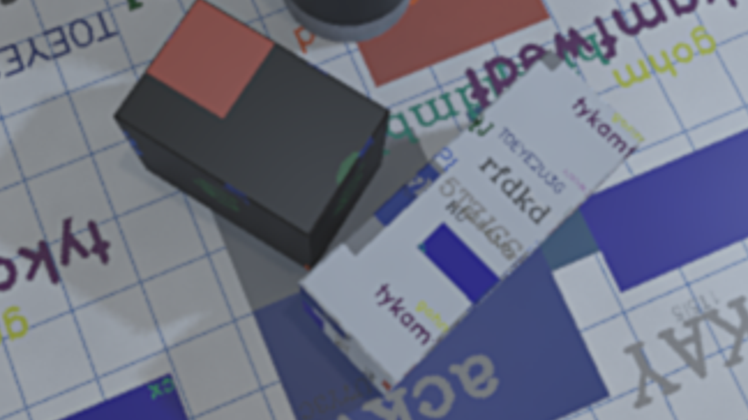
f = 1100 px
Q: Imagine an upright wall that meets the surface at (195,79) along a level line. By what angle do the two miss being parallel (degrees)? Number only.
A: 90
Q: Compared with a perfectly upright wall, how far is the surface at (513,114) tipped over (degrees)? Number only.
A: 90
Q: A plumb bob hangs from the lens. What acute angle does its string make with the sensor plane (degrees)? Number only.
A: 77
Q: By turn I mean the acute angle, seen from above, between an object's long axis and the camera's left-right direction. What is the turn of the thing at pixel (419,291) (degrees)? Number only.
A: 44
